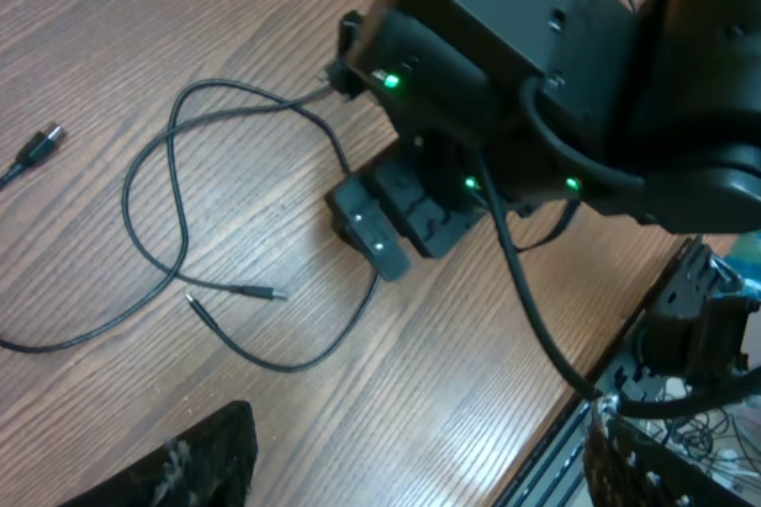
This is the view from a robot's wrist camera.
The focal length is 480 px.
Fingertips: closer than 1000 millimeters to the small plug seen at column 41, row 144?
Yes.

